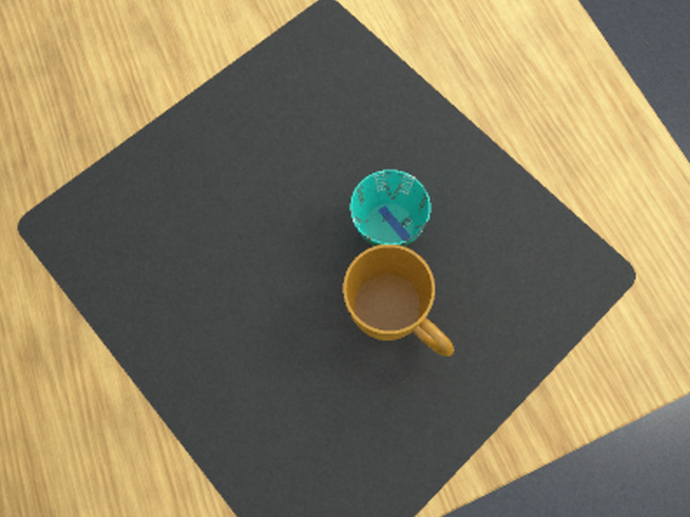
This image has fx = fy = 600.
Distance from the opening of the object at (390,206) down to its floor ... 2.0 inches
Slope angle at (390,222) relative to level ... 0 degrees
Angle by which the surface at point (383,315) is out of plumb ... 90 degrees
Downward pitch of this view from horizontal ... 73 degrees
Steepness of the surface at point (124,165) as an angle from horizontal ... 0 degrees
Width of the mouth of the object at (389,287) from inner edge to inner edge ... 2.9 inches
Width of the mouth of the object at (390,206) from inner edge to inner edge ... 2.8 inches
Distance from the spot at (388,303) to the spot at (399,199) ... 4.1 inches
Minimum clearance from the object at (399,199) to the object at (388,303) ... 0.2 inches
